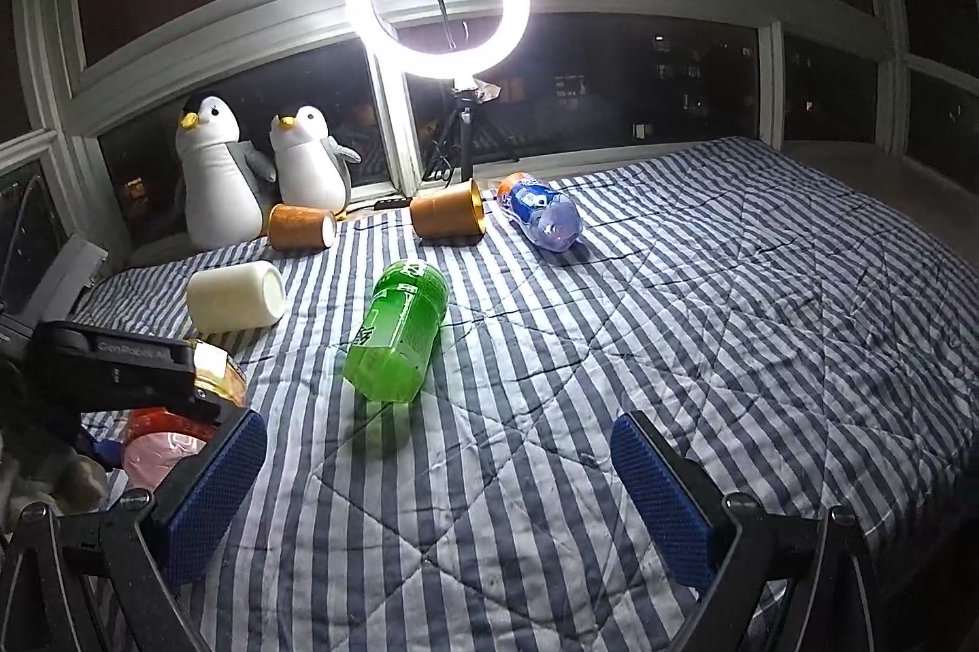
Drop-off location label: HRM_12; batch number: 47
Can you measure the object seen at (398,340) to the white cup seen at (235,296)? Give it in millimetres. No need to be exact. 222 mm
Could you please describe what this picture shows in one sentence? A gripper with blue-padded jaws reaches over a striped quilted cloth scattered with bottles and cups, with two plush penguins and a bright ring light by the windows at night.
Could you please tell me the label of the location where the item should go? It's HRM_12.
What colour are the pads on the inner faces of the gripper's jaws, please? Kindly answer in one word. Blue
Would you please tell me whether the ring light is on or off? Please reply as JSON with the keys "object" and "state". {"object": "ring light", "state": "on"}
How much is the width of the object seen at (398,340)? Give it in millimetres. No need to be exact. 57 mm
how long the object seen at (398,340) is? Give it in millimetres. No need to be exact. 133 mm
